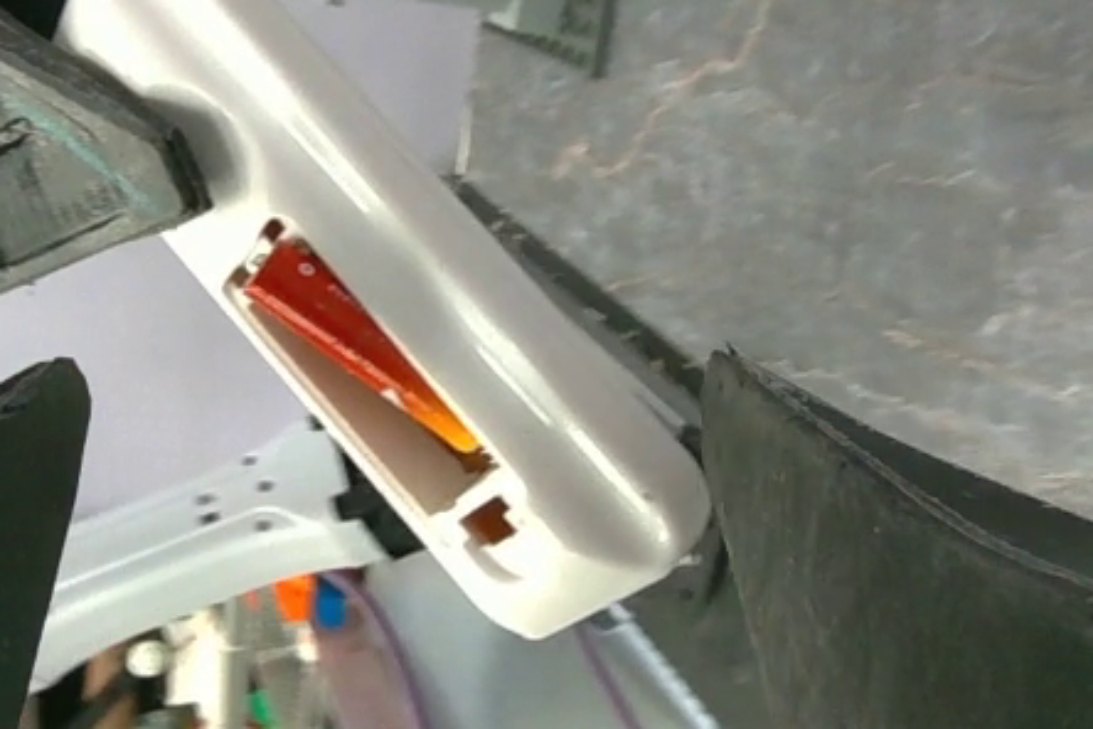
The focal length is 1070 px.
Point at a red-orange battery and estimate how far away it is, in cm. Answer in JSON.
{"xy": [358, 338], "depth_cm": 16.0}
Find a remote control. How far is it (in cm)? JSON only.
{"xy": [419, 284], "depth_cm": 15.4}
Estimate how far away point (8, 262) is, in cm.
19.7
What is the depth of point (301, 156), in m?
0.158
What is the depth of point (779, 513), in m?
0.118
